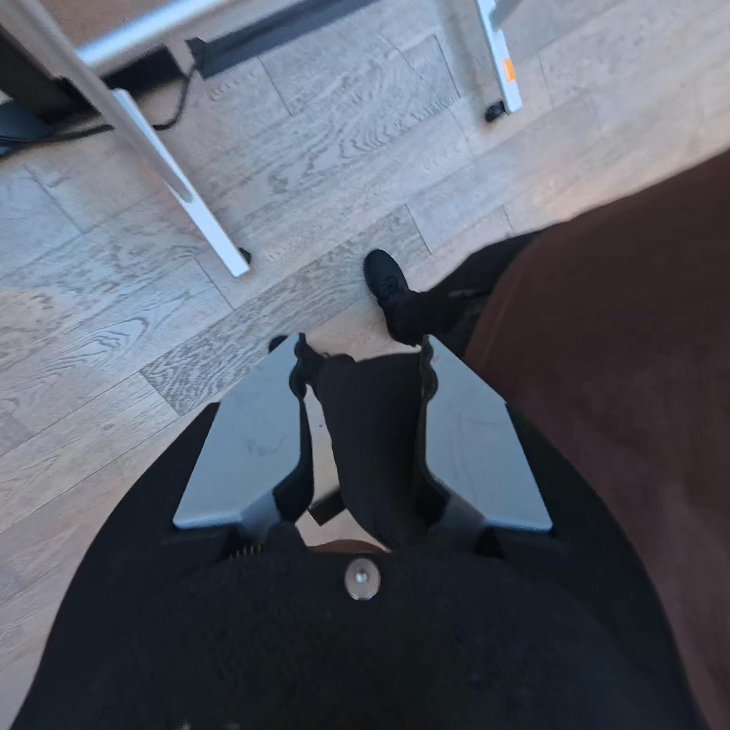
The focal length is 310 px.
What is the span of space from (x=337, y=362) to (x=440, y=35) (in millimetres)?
1039

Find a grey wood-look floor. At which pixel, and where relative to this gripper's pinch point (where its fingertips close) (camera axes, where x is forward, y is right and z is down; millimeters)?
[118,316], offset (646, -642, -111)

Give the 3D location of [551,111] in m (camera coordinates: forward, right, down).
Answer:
(0.992, 0.604, -0.820)

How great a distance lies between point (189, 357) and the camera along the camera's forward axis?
86.2cm

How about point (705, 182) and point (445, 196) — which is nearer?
point (705, 182)

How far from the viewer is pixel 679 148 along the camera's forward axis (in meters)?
1.145

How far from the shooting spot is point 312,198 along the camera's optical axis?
863 mm

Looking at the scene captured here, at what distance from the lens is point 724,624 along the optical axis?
0.089m

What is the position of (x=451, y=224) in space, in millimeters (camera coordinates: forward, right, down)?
(982, 279, -452)

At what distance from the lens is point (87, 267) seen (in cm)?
76.0

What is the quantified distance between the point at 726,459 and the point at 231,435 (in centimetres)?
14.6

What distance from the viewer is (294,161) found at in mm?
834

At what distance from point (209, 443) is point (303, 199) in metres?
0.926

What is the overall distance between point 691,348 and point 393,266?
856 millimetres

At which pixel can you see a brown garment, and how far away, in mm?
(612, 356), 141 mm

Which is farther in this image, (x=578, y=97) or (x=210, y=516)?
(x=578, y=97)

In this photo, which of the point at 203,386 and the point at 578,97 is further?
the point at 578,97

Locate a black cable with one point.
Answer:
(183, 103)

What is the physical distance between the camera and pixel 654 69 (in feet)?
3.454

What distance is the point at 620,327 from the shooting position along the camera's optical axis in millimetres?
140
